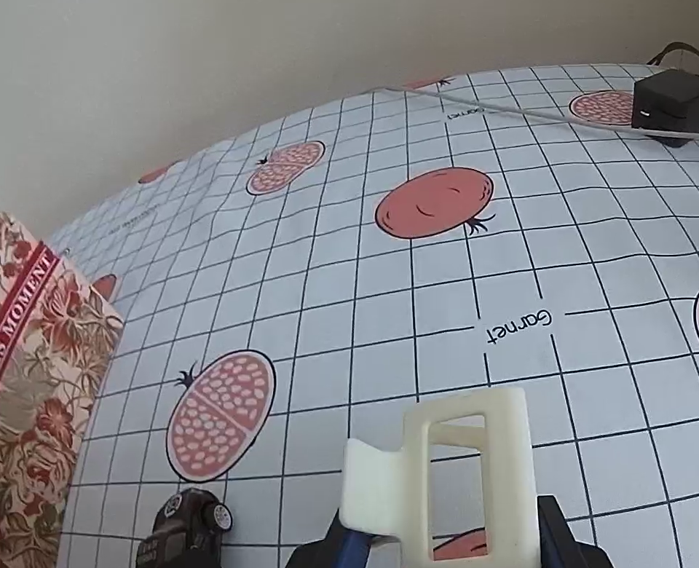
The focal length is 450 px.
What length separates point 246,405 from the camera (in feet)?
0.674

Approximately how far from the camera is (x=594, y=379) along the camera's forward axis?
154mm

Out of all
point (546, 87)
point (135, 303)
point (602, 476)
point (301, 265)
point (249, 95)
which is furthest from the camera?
point (249, 95)

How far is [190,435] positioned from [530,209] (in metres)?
0.215

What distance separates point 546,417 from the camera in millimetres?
151

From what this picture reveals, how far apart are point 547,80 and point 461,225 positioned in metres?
0.218

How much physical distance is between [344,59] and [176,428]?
1.315 feet

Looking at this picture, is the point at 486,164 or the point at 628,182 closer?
the point at 628,182

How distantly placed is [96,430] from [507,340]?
24.3 cm

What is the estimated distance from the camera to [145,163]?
544mm

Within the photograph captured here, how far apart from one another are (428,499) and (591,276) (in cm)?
14.2

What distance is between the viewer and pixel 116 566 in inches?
6.73

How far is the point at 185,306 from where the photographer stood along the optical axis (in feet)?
0.914

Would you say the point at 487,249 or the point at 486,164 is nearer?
the point at 487,249

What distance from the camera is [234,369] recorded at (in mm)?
224

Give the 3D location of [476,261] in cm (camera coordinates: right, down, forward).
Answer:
(6.2, -1.2, 21.7)

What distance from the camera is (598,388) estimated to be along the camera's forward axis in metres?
0.151

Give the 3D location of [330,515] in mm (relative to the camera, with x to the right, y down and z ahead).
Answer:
(-10, 86, 154)

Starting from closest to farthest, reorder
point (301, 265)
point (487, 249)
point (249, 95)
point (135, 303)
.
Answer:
point (487, 249) < point (301, 265) < point (135, 303) < point (249, 95)

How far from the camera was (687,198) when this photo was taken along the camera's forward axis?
20.4cm

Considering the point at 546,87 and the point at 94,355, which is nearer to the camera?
the point at 94,355

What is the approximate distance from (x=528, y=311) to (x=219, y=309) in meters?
0.174

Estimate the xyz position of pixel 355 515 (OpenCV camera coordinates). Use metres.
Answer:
(0.000, 0.053, 0.094)
